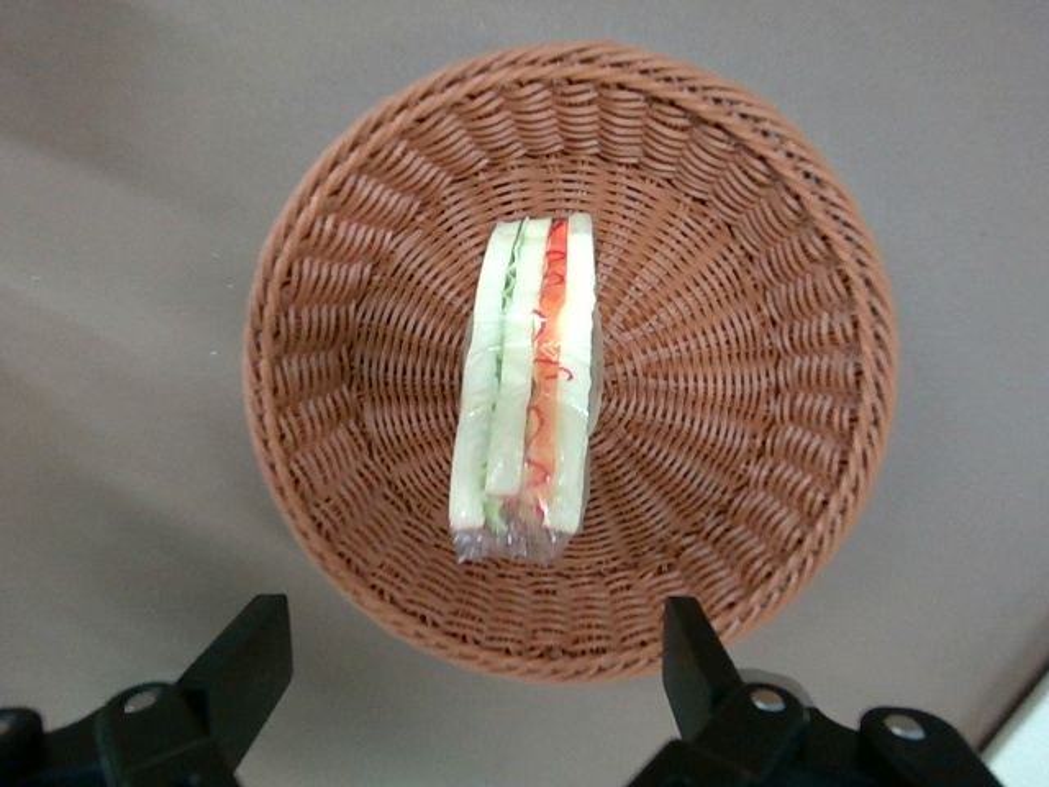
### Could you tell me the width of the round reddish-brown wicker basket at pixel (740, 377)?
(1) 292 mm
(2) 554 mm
(1)

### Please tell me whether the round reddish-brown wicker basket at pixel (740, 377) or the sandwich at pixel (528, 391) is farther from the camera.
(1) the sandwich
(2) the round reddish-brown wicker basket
(2)

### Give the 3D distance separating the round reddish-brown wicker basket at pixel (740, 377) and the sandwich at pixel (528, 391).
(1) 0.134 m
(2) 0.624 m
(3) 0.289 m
(1)

